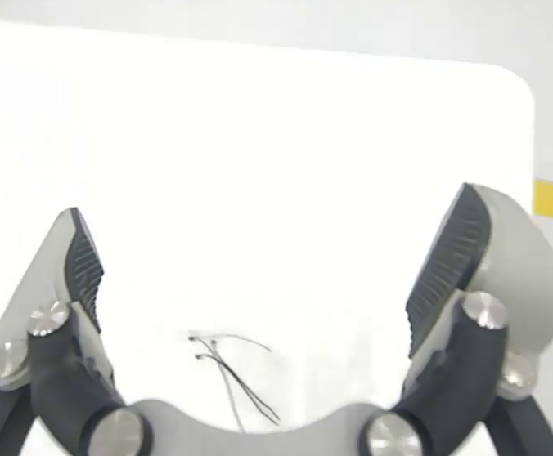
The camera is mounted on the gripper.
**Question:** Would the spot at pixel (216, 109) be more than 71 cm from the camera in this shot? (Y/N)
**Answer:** N

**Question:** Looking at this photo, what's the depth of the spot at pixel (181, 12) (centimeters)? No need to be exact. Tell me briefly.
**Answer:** Maybe 141 cm.

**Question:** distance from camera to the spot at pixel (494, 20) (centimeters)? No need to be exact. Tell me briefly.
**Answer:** Roughly 118 cm.

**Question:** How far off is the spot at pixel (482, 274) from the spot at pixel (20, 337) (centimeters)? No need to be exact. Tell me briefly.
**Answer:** It's about 10 cm.

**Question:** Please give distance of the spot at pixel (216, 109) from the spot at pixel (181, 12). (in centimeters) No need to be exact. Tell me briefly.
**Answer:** Approximately 127 cm.

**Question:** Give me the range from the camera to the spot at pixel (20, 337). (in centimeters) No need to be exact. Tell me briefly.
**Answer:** Close to 8 cm.

